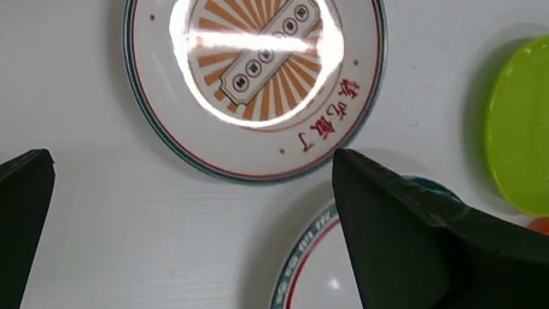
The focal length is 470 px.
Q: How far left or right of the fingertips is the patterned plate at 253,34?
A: right: 36 mm
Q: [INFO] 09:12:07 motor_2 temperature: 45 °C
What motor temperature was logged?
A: The logged temperature of motor_2 was 45 °C.
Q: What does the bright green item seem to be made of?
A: It seems to be made of plastic.
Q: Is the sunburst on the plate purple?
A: No, the sunburst on the plate is orange.
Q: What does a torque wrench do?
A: It tightens a fastener to a set torque.
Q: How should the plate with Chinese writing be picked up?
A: Gently, by its rim.
